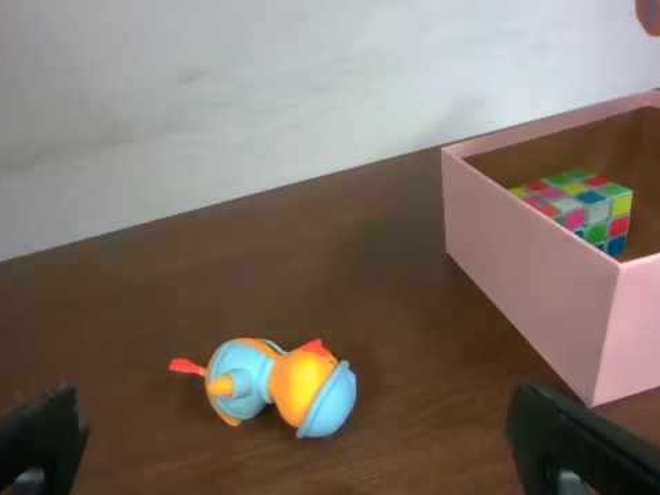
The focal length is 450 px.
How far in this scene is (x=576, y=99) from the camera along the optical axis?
655 mm

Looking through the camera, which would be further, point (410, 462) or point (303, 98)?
point (303, 98)

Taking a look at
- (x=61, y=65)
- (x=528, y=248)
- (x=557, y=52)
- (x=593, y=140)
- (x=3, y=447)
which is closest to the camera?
(x=3, y=447)

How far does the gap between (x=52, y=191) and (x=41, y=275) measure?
0.378ft

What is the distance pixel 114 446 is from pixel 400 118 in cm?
51.0

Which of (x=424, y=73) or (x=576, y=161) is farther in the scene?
(x=424, y=73)

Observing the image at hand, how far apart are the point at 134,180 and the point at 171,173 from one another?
5.1 cm

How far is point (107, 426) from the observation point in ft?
1.036

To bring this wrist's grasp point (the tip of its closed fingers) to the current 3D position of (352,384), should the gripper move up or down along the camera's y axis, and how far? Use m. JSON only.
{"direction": "down", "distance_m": 0.050}

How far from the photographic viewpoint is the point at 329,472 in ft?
0.850

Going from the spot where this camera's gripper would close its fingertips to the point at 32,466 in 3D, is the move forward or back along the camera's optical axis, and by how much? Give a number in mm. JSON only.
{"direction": "back", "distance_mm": 20}

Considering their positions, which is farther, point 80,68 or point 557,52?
point 557,52

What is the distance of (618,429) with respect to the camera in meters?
0.074

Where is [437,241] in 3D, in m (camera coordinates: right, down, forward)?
(0.103, -0.006, 0.437)

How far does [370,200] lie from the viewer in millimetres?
537

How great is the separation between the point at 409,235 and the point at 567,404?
37.8 cm

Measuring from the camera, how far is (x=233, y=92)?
0.558 meters

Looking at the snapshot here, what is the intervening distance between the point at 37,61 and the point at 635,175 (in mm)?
632

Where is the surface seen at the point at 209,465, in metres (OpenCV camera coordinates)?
(-0.076, 0.138, 0.275)

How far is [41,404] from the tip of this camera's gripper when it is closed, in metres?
0.049

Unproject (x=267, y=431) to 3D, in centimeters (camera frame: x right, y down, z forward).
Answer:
(-4.1, 12.1, 29.0)

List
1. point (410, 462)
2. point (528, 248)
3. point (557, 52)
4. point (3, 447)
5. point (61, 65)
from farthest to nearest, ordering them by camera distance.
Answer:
point (557, 52)
point (61, 65)
point (528, 248)
point (410, 462)
point (3, 447)

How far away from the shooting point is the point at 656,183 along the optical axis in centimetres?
37.6

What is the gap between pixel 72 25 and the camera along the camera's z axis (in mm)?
488

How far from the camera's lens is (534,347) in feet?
1.013

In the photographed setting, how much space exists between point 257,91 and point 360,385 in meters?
0.405

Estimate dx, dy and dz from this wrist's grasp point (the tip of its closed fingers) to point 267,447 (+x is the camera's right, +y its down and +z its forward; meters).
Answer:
(-0.033, 0.093, 0.184)
